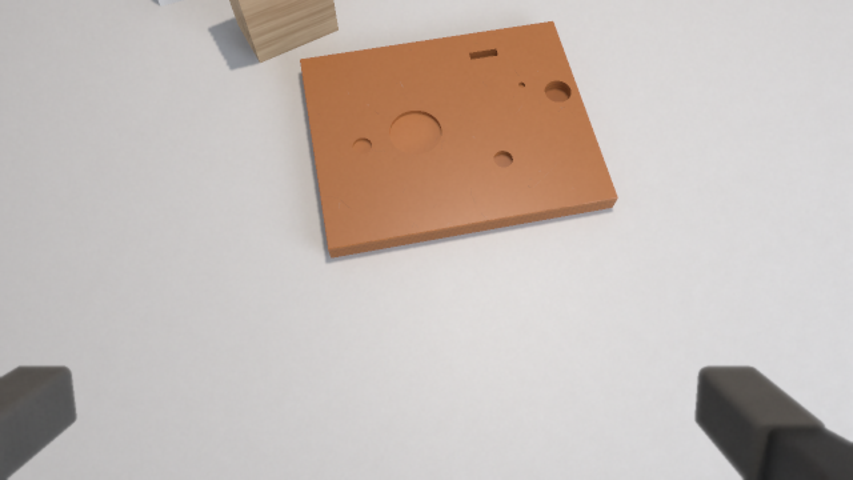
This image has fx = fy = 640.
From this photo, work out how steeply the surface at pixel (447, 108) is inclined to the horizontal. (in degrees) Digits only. 0
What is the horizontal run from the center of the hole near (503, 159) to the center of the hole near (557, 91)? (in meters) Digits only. 0.070
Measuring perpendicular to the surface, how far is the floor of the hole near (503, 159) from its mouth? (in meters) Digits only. 0.005
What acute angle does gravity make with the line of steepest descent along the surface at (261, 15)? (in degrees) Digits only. 0
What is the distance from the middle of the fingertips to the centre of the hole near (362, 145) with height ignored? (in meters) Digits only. 0.221
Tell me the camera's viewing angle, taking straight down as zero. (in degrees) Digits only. 25
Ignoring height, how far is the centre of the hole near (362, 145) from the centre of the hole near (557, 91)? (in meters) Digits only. 0.145
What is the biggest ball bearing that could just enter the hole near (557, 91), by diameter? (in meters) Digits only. 0.019
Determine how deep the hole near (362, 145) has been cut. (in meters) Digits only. 0.003
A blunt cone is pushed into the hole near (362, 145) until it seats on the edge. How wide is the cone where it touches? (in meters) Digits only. 0.013
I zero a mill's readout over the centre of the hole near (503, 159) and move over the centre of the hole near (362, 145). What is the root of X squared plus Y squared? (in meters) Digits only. 0.096
